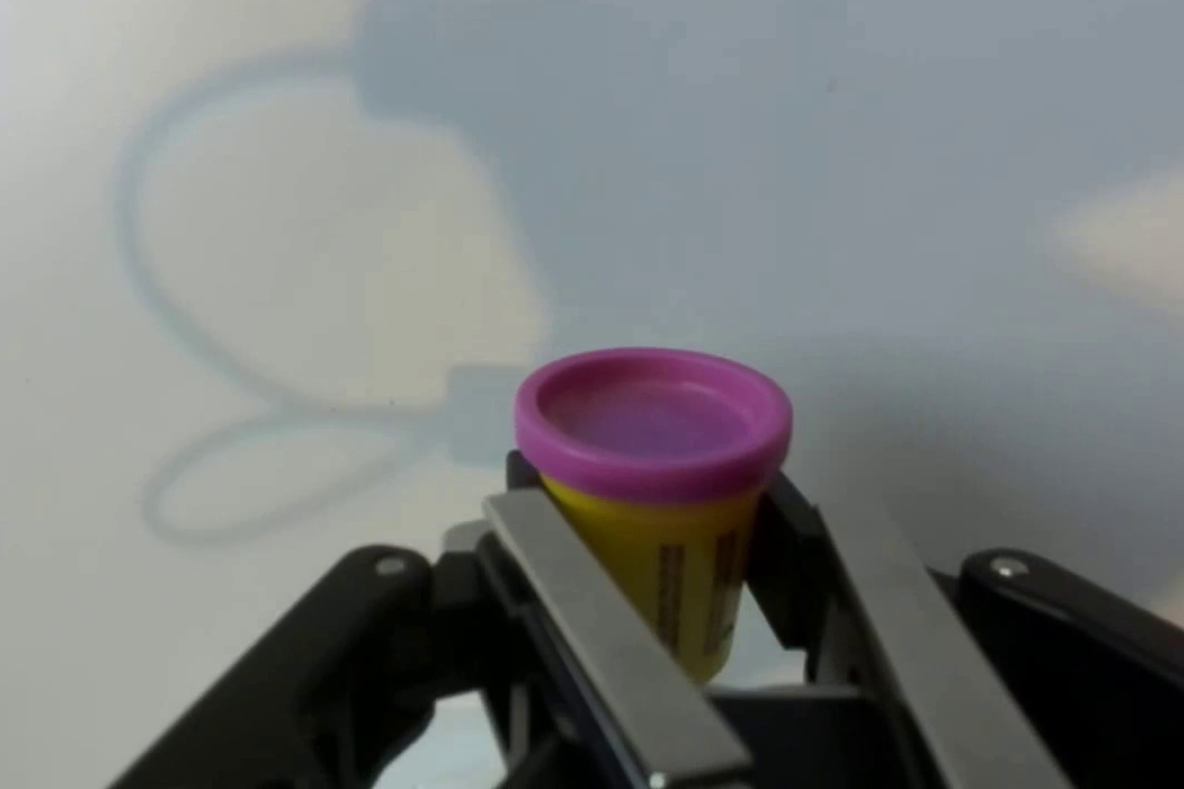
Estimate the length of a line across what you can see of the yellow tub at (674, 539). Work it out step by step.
Actual size ≈ 3.8 cm
Opposite edges: (536, 470), (753, 532)
Apparent size = √((753 - 536)² + (532 - 470)²) = 226 px
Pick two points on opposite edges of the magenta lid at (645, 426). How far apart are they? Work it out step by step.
Actual size ≈ 4.5 cm
Opposite edges: (516, 426), (790, 426)
Apparent size = 790 - 516 = 274 px
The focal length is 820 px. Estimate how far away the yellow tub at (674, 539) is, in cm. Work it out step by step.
Depth = focal length · actual size / apparent size = 820 · 3.8 / 226 = 13.8 cm
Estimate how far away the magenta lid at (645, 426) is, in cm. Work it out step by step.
Depth = focal length · actual size / apparent size = 820 · 4.5 / 274 = 13.5 cm
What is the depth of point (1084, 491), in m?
0.192
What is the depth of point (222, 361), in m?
0.238
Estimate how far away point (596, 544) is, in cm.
13.3
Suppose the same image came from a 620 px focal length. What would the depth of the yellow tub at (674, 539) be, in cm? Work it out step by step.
Depth = focal length · actual size / apparent size = 620 · 3.8 / 226 = 10.4 cm
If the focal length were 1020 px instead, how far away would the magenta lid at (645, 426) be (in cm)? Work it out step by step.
Depth = focal length · actual size / apparent size = 1020 · 4.5 / 274 = 16.8 cm
